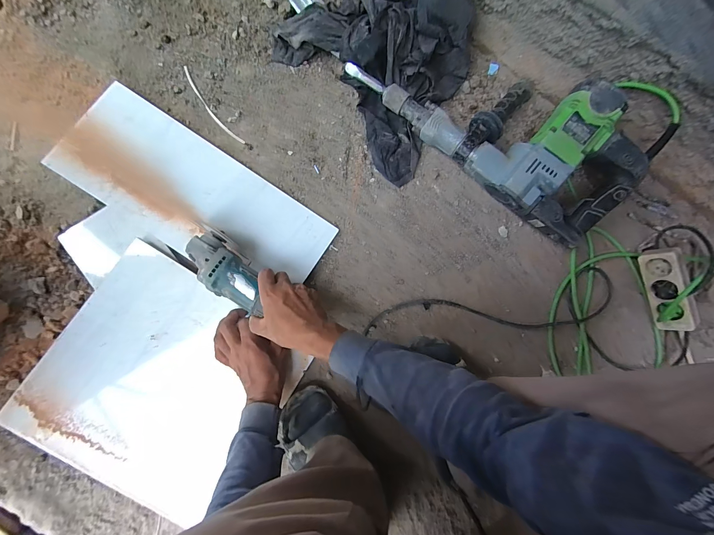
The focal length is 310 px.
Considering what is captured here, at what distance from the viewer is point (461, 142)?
59.0 cm

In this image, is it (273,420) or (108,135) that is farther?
(108,135)

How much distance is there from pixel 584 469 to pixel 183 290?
57.8 cm

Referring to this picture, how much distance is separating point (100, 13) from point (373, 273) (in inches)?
30.09

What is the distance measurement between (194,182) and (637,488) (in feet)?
2.248

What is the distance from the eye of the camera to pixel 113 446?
1.692 ft

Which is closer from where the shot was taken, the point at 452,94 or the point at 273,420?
the point at 273,420

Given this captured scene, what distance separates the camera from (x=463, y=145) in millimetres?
588

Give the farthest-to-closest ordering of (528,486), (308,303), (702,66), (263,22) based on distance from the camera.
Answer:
(263,22) → (702,66) → (308,303) → (528,486)

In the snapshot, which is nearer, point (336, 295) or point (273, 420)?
point (273, 420)

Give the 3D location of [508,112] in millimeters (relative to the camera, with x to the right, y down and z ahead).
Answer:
(307, -316, 630)

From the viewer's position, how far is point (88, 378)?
1.699 ft

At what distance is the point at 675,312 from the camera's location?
60.7 centimetres

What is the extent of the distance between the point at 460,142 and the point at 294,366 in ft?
1.715

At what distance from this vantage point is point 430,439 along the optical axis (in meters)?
0.345

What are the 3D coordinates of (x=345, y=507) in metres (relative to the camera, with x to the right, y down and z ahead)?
(-0.010, 0.218, 0.282)

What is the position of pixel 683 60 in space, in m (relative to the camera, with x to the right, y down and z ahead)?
(0.526, -0.334, 0.501)

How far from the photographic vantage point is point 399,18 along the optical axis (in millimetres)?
568

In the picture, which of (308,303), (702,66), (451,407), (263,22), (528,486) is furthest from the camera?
(263,22)

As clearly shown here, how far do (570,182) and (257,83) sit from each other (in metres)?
0.697

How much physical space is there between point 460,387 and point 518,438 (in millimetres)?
73

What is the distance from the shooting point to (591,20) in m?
0.532

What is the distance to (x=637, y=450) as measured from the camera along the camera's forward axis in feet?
0.743
